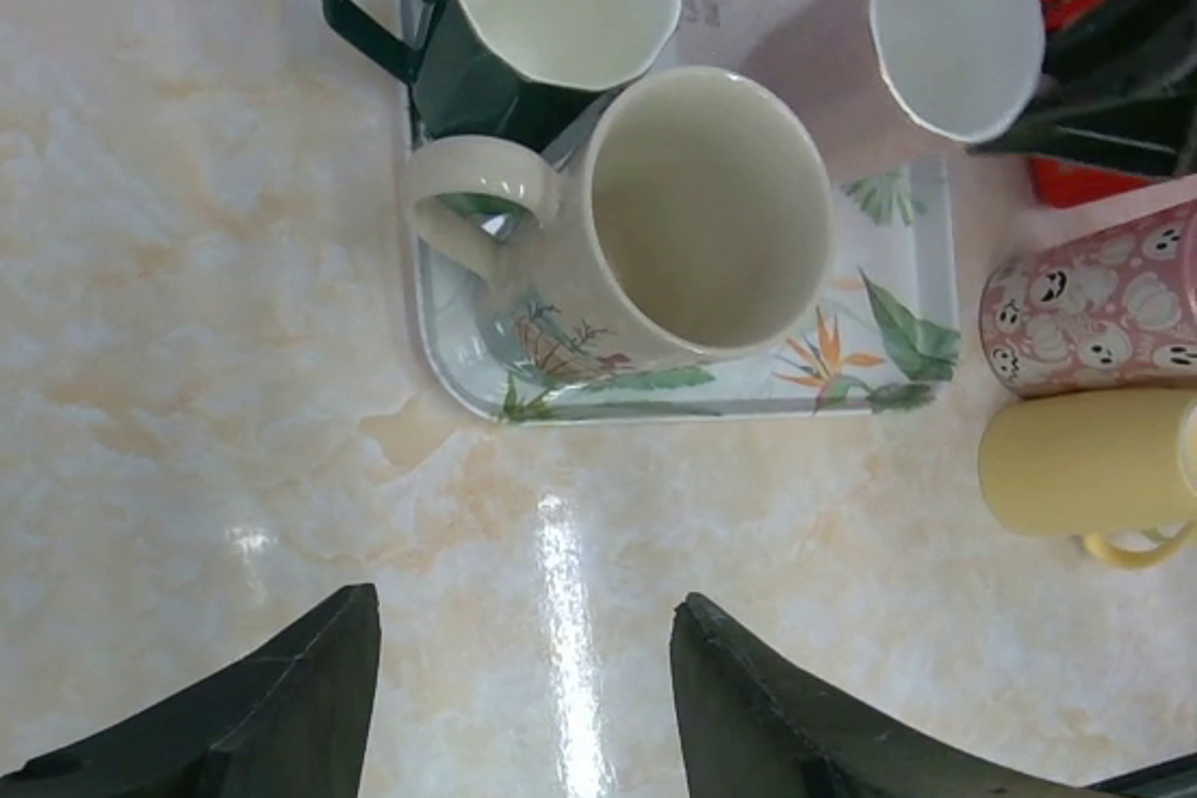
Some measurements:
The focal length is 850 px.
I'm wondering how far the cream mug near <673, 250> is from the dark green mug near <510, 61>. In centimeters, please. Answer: 10.9 centimeters
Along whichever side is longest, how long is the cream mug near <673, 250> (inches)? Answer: 5.1 inches
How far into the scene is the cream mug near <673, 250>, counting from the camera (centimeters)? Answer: 34.8 centimeters
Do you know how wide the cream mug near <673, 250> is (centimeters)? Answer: 7.6 centimeters
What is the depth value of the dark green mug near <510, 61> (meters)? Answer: 0.270 meters
